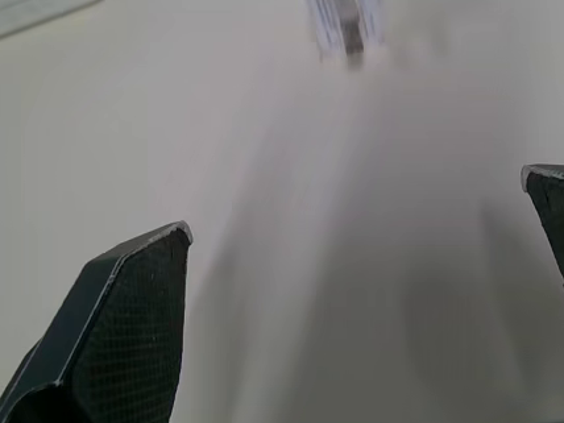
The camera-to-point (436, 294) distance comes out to 4.9 in.
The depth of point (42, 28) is 9.2 in.
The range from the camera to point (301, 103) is 6.6 in.
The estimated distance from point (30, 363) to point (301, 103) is 4.8 in.
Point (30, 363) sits 2.5 in from the camera.
